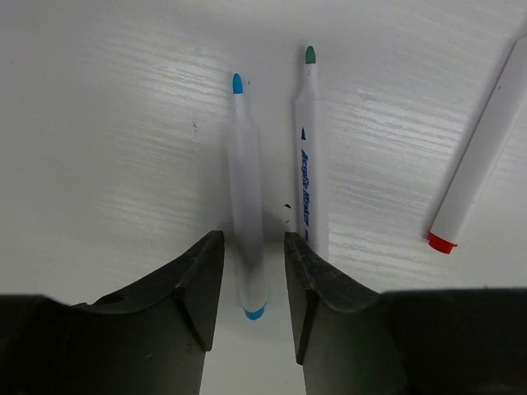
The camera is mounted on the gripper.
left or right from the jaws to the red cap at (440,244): right
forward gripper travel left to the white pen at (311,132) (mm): 25
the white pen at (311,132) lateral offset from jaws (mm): 25 right
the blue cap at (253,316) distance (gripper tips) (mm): 44
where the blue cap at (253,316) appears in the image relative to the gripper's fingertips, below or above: below
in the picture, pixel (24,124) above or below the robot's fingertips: above
